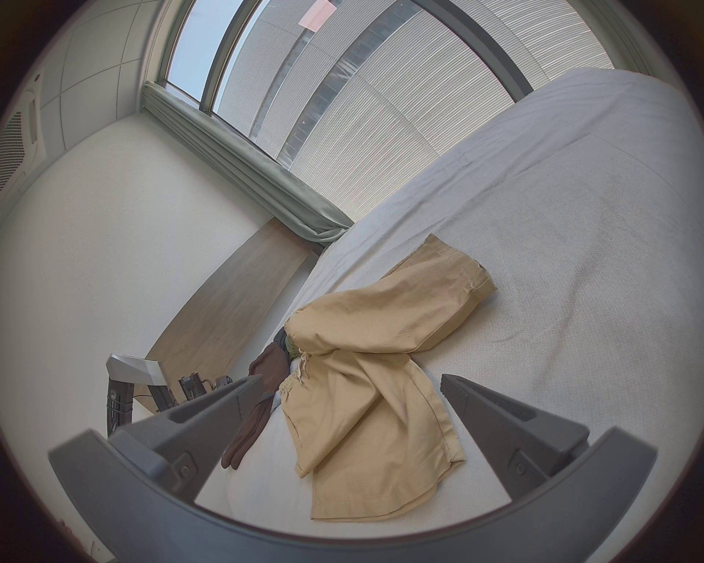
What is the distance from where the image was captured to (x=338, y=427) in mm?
204

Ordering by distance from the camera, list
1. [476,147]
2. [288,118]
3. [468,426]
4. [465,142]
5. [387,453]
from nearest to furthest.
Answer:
[468,426] < [387,453] < [476,147] < [465,142] < [288,118]

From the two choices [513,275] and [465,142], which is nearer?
[513,275]

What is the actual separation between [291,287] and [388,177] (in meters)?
0.957

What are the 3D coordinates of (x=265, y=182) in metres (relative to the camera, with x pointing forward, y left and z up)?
(1.170, 0.608, 0.693)

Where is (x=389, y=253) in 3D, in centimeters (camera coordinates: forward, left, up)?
(49.2, -9.7, 7.3)

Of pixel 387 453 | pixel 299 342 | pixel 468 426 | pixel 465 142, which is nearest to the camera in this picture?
pixel 468 426

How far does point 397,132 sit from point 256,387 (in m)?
1.257

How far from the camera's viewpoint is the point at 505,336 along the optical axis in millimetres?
149

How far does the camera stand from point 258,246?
3.900 ft

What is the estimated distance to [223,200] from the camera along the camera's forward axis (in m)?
1.182

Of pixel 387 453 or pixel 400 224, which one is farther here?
pixel 400 224

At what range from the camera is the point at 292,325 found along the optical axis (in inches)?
17.31

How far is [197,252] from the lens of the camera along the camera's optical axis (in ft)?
3.143

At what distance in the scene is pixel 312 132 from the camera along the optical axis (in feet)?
3.345

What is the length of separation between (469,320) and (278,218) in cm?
139.9

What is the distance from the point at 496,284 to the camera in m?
0.190

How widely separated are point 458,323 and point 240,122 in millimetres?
1812

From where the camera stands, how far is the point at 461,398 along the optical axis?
7.2cm

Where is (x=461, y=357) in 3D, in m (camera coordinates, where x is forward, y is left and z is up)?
(0.173, -0.114, -0.079)

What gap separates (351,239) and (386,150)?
1.962 feet

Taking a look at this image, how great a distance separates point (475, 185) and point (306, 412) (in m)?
0.592

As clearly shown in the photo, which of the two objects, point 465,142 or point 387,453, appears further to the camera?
point 465,142
